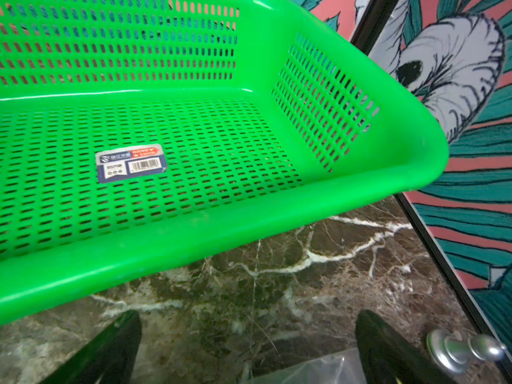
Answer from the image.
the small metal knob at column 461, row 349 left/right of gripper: right
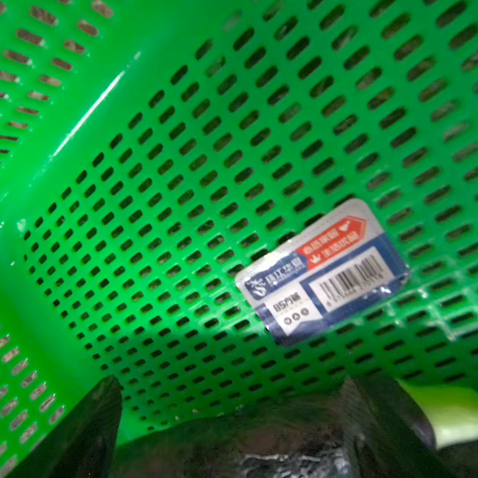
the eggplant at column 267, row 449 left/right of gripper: right
